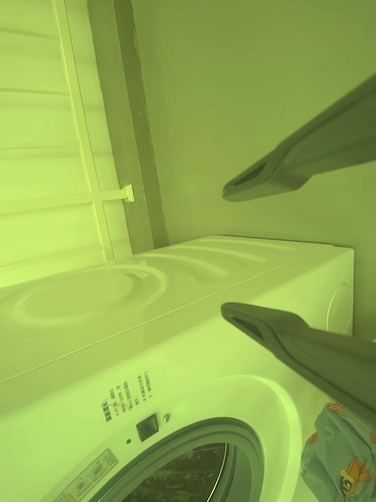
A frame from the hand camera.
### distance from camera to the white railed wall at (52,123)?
From where the picture was taken, the white railed wall at (52,123) is about 101.7 centimetres away.

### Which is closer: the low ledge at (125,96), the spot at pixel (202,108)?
In the depth comparison of the low ledge at (125,96) and the spot at pixel (202,108), the closer one is the spot at pixel (202,108).

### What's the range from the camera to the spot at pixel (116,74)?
The estimated depth of the spot at pixel (116,74) from the camera is 102.0 centimetres.

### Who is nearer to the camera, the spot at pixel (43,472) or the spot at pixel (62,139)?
Looking at the spot at pixel (43,472) and the spot at pixel (62,139), what sits nearer the lens is the spot at pixel (43,472).

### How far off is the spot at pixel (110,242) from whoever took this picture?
In this image, the depth of the spot at pixel (110,242) is roughly 116.1 centimetres.

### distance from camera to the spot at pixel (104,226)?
From the lens, the spot at pixel (104,226) is about 113.5 centimetres away.

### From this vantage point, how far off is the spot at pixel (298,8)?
The distance between the lens and the spot at pixel (298,8) is 46.8 centimetres.

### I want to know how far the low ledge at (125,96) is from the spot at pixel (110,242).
Measured point to point, the low ledge at (125,96) and the spot at pixel (110,242) are 57.8 centimetres apart.

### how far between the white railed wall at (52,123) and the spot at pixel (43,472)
The estimated distance from the spot at pixel (43,472) to the white railed wall at (52,123) is 111.8 centimetres.

